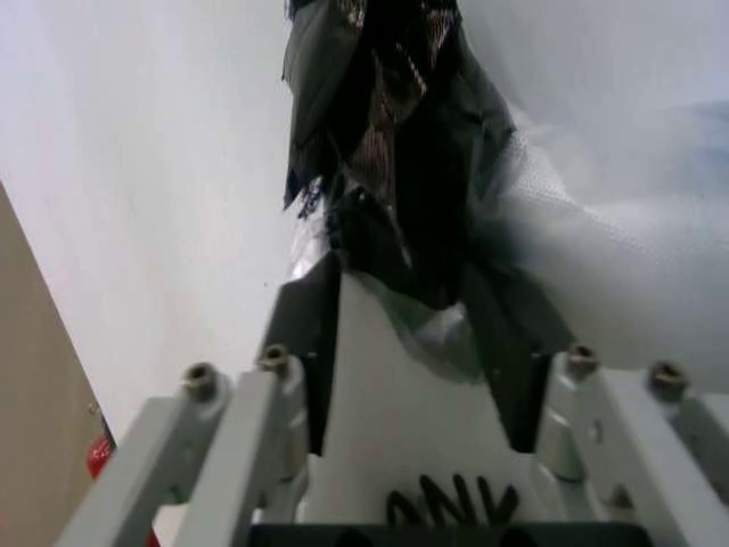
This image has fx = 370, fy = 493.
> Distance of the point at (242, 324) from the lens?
26.8 cm.
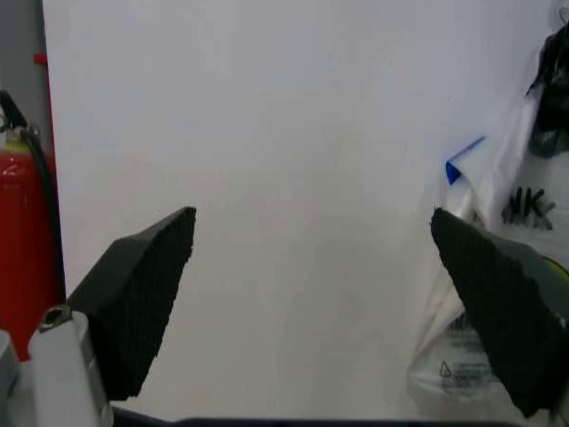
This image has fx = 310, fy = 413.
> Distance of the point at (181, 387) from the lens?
58.0 cm.
